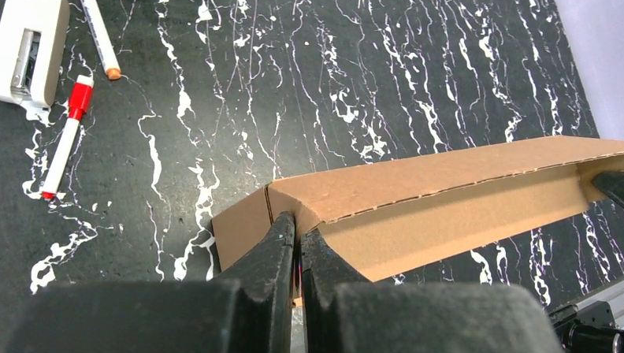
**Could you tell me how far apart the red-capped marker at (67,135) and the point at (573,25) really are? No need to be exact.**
About 34 inches apart.

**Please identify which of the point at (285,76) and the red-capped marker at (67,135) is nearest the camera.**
I'd say the red-capped marker at (67,135).

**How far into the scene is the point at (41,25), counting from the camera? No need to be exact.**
About 11 inches from the camera.

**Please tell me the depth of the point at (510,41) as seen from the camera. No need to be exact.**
23 inches, roughly.

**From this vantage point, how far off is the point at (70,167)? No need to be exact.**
Roughly 11 inches from the viewpoint.

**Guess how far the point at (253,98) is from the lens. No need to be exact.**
That's 15 inches.

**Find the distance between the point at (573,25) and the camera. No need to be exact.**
It's about 27 inches away.

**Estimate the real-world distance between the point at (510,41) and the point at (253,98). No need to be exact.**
Around 19 inches.

